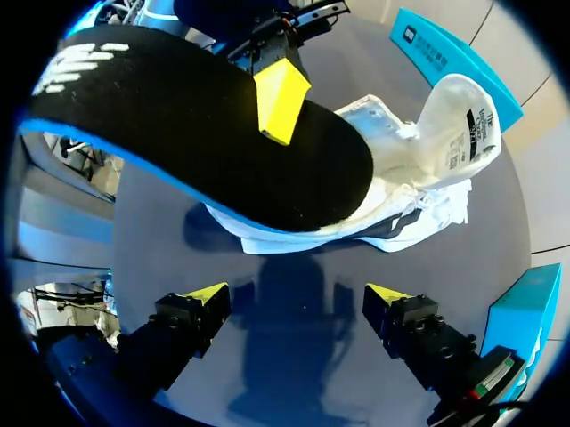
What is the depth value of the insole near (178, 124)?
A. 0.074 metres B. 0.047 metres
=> B.
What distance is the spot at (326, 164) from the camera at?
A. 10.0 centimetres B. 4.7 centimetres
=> A.
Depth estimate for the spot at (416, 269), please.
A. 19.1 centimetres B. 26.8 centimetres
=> A.
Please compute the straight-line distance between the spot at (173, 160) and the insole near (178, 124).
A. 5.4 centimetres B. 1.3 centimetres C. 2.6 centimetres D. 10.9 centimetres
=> B.
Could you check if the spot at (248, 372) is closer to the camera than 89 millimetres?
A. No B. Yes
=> A.
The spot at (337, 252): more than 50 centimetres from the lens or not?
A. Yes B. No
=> B.
